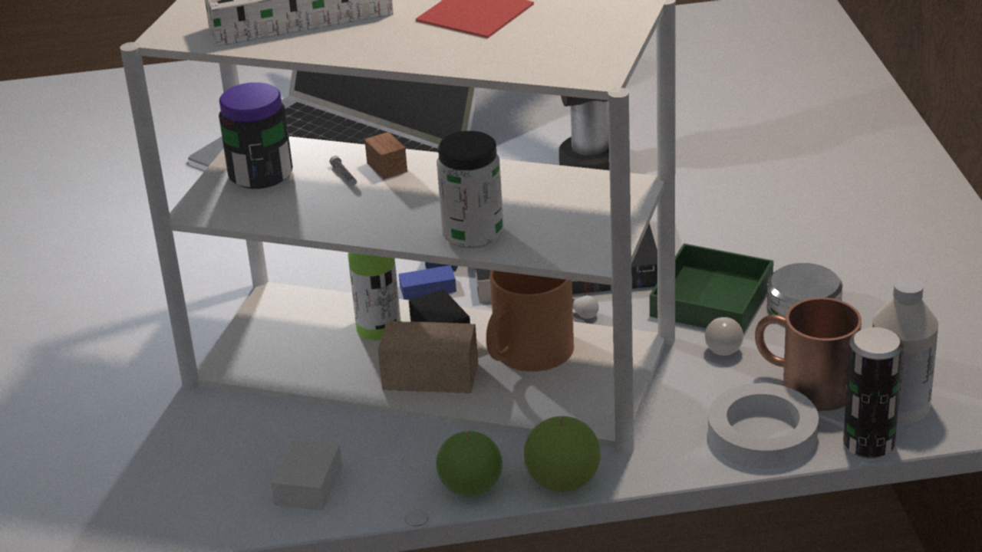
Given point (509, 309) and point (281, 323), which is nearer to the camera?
point (509, 309)

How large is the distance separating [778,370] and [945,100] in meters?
0.557

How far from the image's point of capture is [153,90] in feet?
8.747

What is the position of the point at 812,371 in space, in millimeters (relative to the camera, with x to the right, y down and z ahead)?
(339, 101, 1934)

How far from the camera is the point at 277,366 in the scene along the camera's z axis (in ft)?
6.774

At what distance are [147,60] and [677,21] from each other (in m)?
1.786

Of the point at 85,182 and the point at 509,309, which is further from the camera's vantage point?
the point at 85,182

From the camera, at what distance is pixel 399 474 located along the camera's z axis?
1910 mm

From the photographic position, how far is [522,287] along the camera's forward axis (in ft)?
6.795

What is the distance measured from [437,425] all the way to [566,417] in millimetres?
175

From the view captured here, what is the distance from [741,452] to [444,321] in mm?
381

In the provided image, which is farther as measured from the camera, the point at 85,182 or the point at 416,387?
the point at 85,182

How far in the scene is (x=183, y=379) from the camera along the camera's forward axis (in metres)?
2.046

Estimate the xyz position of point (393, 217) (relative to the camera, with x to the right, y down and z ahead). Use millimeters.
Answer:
(-103, -62, 1924)

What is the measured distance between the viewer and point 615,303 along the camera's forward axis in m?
1.812

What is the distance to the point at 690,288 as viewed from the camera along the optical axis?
85.07 inches

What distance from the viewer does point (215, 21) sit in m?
1.801
